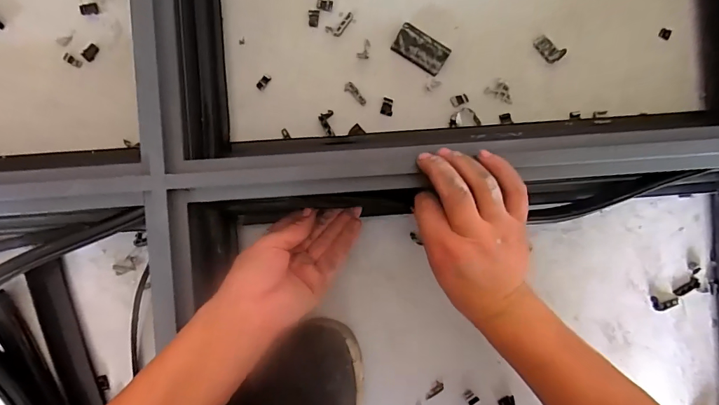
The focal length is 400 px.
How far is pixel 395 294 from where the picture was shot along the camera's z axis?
1.350 ft

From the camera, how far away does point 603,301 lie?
0.423 m

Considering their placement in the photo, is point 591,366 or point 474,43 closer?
point 591,366

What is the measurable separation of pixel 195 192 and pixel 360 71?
0.675ft

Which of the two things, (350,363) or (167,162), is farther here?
(350,363)

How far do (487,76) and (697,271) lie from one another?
30.3 centimetres

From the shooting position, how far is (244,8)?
41.3 cm

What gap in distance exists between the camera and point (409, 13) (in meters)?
0.422

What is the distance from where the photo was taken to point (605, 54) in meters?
0.423

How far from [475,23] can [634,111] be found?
19.1 cm

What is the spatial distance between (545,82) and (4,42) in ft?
1.859

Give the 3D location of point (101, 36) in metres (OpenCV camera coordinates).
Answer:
(-0.269, -0.173, 0.416)

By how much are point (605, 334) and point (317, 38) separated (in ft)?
1.430

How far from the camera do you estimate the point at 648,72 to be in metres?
0.423

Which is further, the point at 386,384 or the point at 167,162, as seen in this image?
the point at 386,384

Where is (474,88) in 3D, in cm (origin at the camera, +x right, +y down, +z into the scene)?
(12.0, -11.9, 41.8)

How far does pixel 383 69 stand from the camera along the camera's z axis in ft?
1.371

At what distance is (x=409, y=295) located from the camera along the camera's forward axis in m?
0.412

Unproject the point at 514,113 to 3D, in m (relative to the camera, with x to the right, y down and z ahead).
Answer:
(0.162, -0.093, 0.417)

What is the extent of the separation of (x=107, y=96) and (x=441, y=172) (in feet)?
1.177

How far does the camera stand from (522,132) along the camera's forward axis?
0.397m

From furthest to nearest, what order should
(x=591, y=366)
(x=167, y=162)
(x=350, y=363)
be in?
(x=350, y=363) > (x=167, y=162) > (x=591, y=366)

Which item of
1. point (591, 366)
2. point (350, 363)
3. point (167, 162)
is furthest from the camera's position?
point (350, 363)
